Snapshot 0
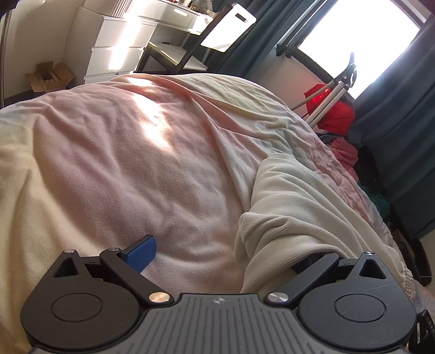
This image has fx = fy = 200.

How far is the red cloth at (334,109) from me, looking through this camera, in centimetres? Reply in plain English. 113.1 cm from the camera.
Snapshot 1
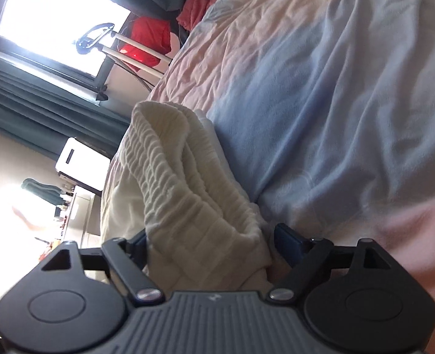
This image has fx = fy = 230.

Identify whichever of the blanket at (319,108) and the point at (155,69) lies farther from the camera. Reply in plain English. The farther one is the point at (155,69).
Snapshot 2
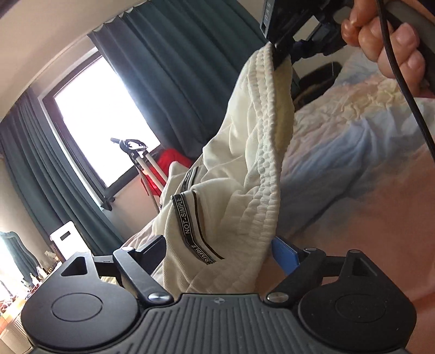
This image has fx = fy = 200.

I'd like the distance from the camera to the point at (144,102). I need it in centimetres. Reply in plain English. 153.8 cm or so.
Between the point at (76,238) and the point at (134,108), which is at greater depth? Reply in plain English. The point at (134,108).
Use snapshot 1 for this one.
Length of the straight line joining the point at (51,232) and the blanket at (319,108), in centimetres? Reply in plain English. About 186.3 cm, straight-line.
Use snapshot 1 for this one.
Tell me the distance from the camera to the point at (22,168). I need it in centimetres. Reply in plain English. It's roughly 152.9 cm from the lens.
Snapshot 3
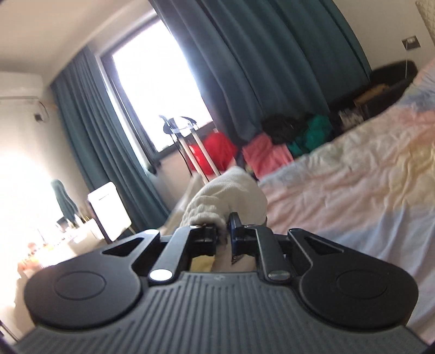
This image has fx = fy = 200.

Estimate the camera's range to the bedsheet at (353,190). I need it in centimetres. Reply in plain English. It's 36.6 cm away.
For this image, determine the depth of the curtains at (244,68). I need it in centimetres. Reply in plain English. It's about 149.8 cm away.
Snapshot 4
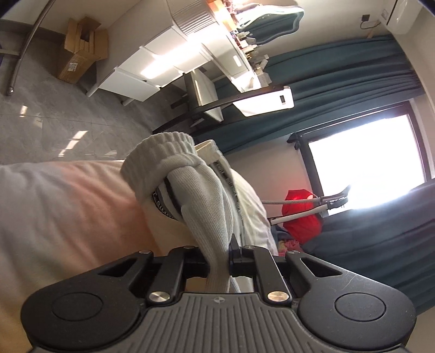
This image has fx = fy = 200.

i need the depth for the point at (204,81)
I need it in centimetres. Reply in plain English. It's about 137.3 cm away.
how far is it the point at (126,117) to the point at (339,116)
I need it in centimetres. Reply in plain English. Looks like 172.5 cm.
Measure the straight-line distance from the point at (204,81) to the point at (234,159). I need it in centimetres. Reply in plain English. That's roughly 83.6 cm.
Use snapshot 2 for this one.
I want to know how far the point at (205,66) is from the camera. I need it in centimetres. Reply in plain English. It's 160.3 cm away.
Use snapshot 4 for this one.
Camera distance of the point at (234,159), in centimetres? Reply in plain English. I'd estimate 196.2 cm.
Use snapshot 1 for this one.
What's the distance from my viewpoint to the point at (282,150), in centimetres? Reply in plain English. That's 16.8 cm.
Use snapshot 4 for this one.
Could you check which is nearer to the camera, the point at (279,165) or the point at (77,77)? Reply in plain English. The point at (77,77) sits closer.
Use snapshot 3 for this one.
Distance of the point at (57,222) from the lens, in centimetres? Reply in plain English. Its depth is about 128.9 cm.
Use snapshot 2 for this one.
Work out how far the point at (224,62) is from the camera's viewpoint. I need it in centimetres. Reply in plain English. The point at (224,62) sits about 162.7 cm away.
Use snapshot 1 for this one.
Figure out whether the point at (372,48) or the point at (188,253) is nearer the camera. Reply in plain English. The point at (188,253), I think.
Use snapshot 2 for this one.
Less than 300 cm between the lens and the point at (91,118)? Yes
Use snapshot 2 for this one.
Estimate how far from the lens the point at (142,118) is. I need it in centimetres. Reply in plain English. It's 166.9 cm away.
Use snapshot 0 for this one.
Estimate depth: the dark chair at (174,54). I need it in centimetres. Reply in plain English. Depth: 118.4 cm.
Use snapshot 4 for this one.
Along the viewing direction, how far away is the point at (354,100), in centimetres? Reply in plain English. Roughly 144.2 cm from the viewpoint.
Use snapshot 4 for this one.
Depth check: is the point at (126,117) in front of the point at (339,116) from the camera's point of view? Yes
